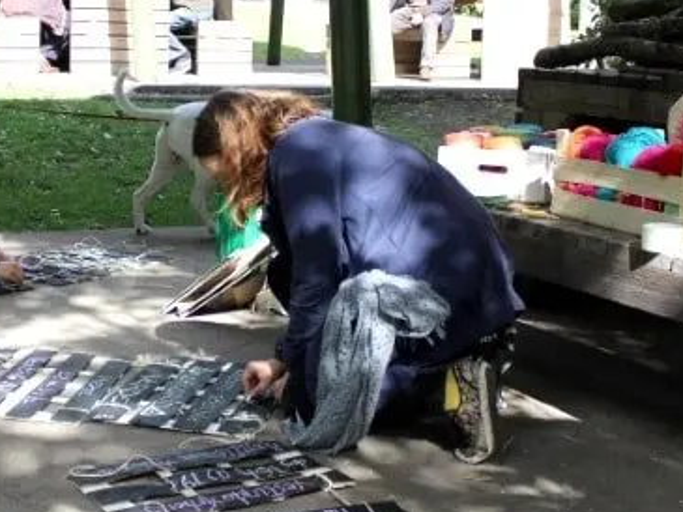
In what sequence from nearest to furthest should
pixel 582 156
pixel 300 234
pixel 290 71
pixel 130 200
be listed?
pixel 300 234, pixel 582 156, pixel 130 200, pixel 290 71

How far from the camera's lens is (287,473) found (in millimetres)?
4220

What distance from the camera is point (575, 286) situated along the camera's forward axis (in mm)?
4833

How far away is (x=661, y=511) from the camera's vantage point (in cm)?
418

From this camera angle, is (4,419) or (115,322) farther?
(115,322)

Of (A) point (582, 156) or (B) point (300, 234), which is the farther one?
(A) point (582, 156)

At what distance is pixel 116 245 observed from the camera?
7.52 m

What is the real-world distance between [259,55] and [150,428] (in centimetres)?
1631

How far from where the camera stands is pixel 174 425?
4.62 m

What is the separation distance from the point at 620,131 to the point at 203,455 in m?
2.71

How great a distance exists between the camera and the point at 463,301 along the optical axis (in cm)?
437

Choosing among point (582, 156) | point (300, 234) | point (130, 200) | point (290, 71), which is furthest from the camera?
point (290, 71)

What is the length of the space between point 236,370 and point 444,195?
1.17m

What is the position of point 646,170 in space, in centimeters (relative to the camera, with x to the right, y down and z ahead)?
(91, -26, 469)

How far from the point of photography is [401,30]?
16919mm

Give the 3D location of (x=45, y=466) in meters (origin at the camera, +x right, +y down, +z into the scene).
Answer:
(-0.82, 0.59, 4.25)

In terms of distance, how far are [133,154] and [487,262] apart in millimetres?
6181

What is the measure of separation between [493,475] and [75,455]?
1.18 meters

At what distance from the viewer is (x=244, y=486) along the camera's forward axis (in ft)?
13.4

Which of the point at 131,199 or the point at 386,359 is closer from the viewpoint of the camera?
the point at 386,359

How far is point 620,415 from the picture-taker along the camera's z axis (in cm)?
508

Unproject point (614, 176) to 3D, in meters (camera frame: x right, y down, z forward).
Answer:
(0.84, -0.25, 4.81)

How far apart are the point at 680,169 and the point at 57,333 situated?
2.43 m
